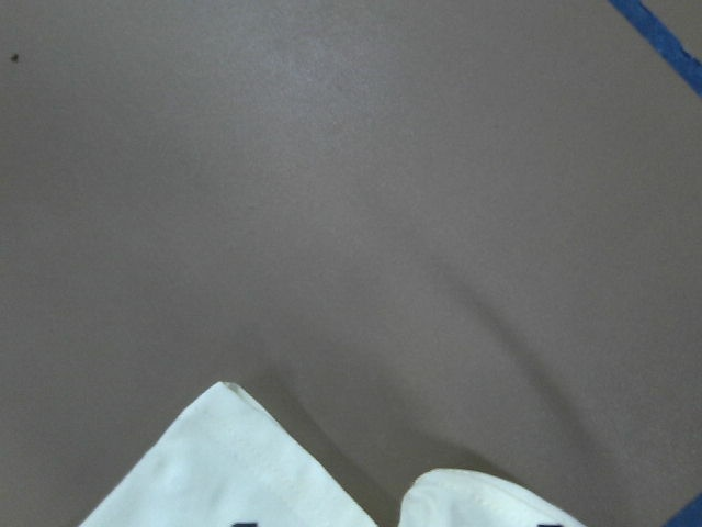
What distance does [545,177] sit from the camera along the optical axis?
207 millimetres

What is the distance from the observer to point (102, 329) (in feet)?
0.695

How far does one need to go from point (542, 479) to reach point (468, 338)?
6.0 centimetres

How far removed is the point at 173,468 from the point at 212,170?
121mm

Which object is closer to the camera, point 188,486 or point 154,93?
point 188,486

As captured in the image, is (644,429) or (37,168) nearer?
(644,429)

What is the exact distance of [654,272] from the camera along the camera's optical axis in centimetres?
20.1

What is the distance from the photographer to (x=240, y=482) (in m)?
0.196

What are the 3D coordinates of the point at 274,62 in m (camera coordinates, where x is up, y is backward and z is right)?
(0.086, -0.218, -0.033)

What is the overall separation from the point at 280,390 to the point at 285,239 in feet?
0.201

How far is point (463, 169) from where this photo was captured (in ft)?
0.686

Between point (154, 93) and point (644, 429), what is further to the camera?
point (154, 93)

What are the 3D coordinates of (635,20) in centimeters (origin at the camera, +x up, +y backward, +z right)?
(10.1, -21.0, 11.8)

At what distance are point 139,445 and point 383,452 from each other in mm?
99

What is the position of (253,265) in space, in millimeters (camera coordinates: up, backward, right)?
(-1, -211, -41)

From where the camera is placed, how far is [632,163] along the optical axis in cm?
20.5

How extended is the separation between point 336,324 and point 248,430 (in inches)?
2.09

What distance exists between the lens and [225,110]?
0.713 feet

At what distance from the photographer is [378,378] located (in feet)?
0.668

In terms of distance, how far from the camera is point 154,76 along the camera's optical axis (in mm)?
220

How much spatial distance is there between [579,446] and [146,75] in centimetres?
23.6
